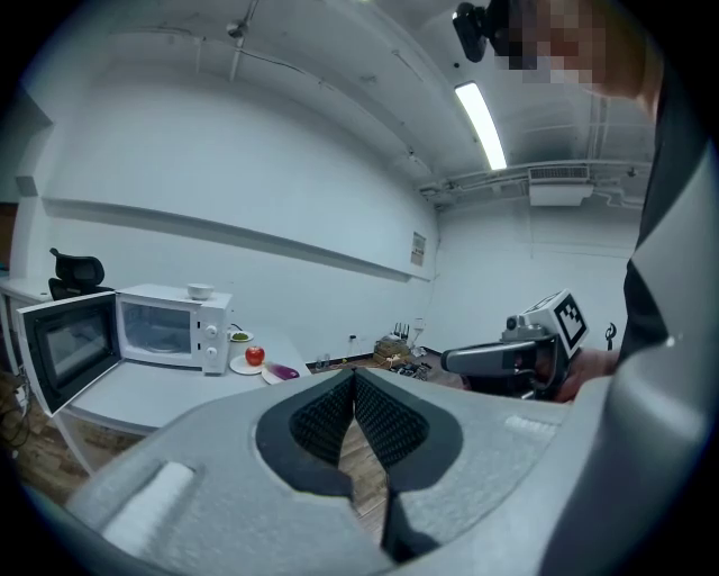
Query: The eggplant at pixel <282, 370> — depth? [meters]
Result: 0.58 metres.
Query: what depth is the spot at <439, 271> at
[meters]
Result: 3.29 metres.
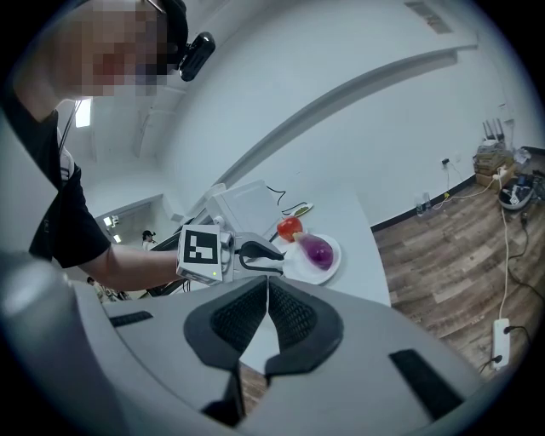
Query: The eggplant at pixel <317, 251> — depth? [meters]
Result: 0.21 metres.
Query: what depth is the spot at <176, 134> at
[meters]
Result: 1.75 metres.
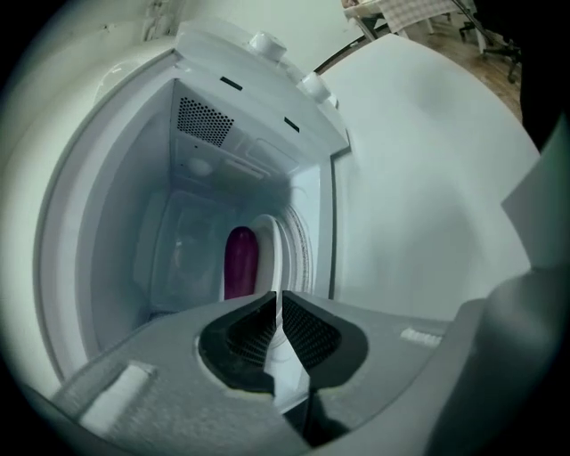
Query: The spot at <318, 277> — depth? [meters]
Result: 0.14 metres.
Query: what depth is the spot at <321, 109> at
[meters]
Result: 0.14 metres.
